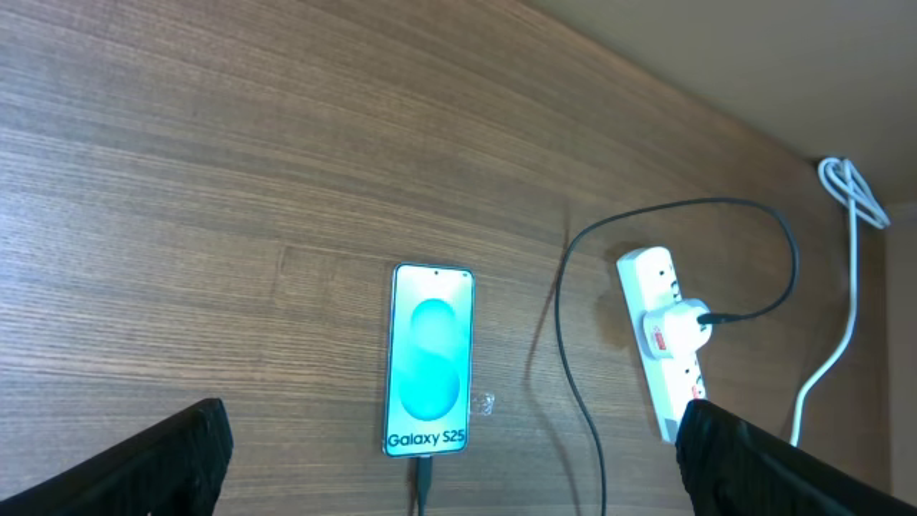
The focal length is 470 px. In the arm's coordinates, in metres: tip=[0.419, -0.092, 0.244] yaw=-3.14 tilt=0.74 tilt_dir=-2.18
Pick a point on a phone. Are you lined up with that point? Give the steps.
Phone: at (427, 396)
Going straight down, the gripper lands at: (282, 348)
Error right in the picture ~ 0.107 m
Error up in the picture ~ -0.037 m
Picture right, in the arm's axes = (cos(yaw), sin(yaw)) = (cos(-3.14), sin(-3.14)) = (-1.000, -0.002)
Picture up, in the arm's axes = (-sin(yaw), cos(yaw)) = (0.002, -1.000)
Move = error right * picture right + error up * picture up = 0.107 * (-1.000, -0.002) + (-0.037) * (0.002, -1.000) = (-0.107, 0.037) m
Goal = tip + move = (0.419, -0.092) + (-0.107, 0.037) = (0.312, -0.055) m
Distance to move = sqrt((-0.107)**2 + 0.037**2) = 0.113 m
Lined up (within 0.02 m)? 0.113 >= 0.02, so no
